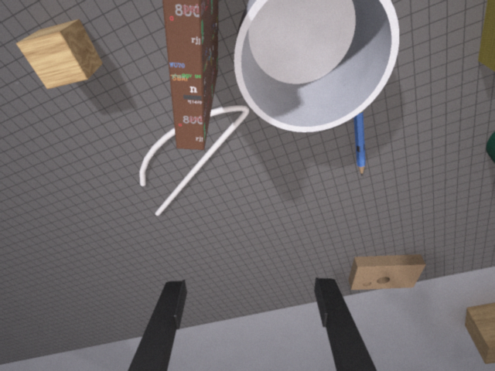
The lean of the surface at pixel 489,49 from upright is 0°.
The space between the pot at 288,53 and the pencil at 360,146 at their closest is 35 millimetres.
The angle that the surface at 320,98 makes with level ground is 85°.
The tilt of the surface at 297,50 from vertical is 90°.
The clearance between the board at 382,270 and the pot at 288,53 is 277 millimetres.
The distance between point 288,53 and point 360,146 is 121 millimetres.
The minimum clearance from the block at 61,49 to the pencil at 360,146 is 227 millimetres.
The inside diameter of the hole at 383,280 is 19 millimetres.
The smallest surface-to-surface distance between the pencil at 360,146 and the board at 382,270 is 162 millimetres.
